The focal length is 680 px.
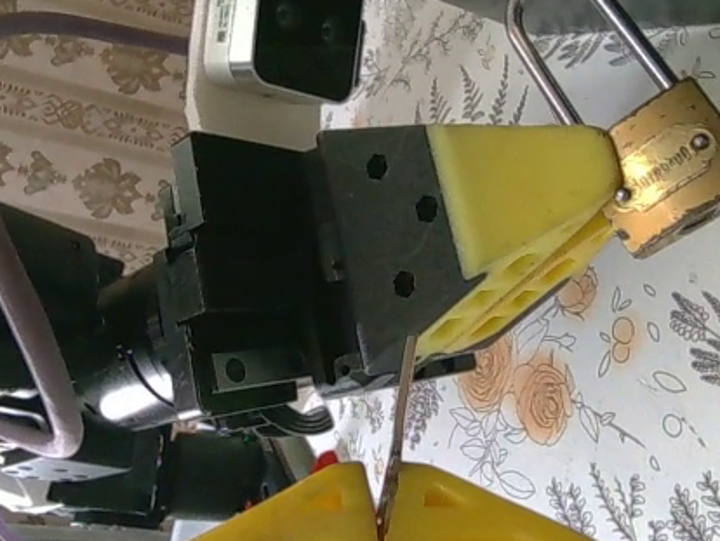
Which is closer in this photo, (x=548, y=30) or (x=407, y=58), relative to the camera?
(x=548, y=30)

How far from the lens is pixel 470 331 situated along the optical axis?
169mm

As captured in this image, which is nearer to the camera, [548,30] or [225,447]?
[548,30]

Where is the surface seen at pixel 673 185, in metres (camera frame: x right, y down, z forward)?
(0.063, -0.017, 0.133)

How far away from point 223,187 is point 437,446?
0.559 feet

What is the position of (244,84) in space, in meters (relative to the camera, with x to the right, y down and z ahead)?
(-0.032, -0.051, 0.186)

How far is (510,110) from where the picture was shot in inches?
11.09

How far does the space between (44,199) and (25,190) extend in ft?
0.069

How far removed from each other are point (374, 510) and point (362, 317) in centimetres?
8.3

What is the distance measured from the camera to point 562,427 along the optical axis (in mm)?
217

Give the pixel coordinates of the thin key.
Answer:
(400, 407)

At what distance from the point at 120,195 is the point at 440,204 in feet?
2.249

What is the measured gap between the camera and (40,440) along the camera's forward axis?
8.61 inches

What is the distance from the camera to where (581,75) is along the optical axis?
0.240 metres

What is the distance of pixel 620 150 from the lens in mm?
140

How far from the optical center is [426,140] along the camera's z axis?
0.479ft

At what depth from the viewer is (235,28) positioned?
0.180 m

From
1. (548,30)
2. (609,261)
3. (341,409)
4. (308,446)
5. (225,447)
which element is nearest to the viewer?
(609,261)
